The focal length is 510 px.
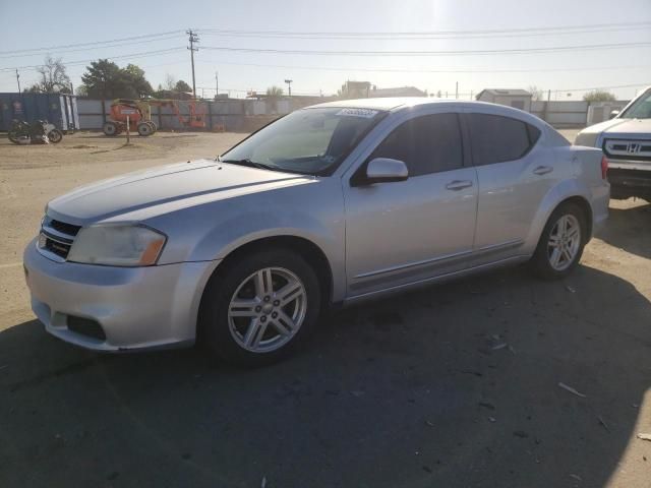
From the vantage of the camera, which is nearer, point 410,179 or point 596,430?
point 596,430

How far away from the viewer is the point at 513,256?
4.46 metres

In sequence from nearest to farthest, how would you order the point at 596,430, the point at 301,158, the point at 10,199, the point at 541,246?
the point at 596,430, the point at 301,158, the point at 541,246, the point at 10,199

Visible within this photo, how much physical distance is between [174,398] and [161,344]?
33 cm

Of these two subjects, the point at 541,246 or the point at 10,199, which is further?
the point at 10,199

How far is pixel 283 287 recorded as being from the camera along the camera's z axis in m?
3.23

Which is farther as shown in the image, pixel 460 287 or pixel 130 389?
pixel 460 287

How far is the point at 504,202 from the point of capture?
164 inches

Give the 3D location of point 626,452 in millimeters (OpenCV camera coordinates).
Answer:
(1479, 1029, 2490)

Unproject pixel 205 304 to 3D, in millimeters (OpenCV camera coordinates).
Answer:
(-692, 350, 2930)

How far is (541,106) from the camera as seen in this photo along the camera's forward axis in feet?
170

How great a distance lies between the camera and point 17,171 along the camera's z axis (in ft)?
45.2

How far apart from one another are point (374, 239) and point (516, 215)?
1.54m

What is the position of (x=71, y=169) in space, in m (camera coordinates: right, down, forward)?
(-7.08, -2.09, 14.12)

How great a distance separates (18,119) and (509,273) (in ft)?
117

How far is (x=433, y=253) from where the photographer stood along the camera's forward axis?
384 centimetres

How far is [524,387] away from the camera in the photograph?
120 inches

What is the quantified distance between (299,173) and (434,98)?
145cm

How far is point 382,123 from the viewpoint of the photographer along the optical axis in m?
3.65

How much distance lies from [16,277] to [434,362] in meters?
3.95

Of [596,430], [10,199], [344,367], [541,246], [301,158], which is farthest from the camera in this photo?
[10,199]

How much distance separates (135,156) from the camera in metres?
19.0

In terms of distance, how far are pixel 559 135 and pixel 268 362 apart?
11.4ft
